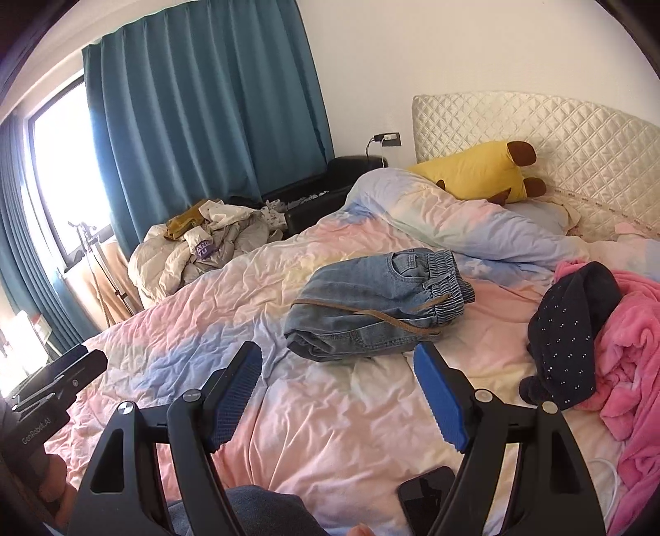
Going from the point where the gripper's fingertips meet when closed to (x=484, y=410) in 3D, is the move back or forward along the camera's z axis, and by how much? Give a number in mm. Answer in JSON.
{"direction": "back", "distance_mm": 66}

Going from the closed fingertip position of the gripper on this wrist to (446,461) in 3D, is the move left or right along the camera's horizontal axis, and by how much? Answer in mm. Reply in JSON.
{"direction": "right", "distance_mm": 145}

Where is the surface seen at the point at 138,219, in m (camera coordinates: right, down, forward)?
(-1.295, -0.377, 1.259)

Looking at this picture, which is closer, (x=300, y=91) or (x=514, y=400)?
(x=514, y=400)

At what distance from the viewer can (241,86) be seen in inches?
50.85

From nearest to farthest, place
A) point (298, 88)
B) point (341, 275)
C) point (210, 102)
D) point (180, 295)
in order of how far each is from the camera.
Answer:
point (341, 275) → point (180, 295) → point (210, 102) → point (298, 88)

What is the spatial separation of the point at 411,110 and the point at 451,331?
1173 mm

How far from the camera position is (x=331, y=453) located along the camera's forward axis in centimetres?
28.5

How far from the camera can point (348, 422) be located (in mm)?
334

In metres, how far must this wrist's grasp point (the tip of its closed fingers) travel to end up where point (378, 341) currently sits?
0.31

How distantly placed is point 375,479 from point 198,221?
4.467 ft

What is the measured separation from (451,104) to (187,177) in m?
1.59

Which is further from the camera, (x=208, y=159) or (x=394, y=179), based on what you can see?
(x=208, y=159)

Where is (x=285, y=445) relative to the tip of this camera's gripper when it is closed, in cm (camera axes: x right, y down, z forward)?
(-7.5, 21.2, 18.0)

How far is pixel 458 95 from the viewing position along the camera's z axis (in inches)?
29.58

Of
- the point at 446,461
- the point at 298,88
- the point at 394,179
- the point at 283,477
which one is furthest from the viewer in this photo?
the point at 298,88

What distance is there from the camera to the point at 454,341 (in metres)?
0.41

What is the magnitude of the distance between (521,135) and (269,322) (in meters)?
1.03

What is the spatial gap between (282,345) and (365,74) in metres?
1.54

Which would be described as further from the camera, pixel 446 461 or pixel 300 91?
pixel 300 91

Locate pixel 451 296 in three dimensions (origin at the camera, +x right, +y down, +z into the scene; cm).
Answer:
(18.5, 3.1, 37.4)

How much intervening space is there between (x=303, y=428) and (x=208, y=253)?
1.07 m

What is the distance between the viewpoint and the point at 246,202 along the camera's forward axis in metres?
1.62

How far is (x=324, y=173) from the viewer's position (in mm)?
1918

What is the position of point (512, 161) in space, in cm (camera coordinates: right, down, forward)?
(51.5, -33.8, 54.2)

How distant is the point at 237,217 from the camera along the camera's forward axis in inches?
48.31

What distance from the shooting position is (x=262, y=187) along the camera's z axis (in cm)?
170.6
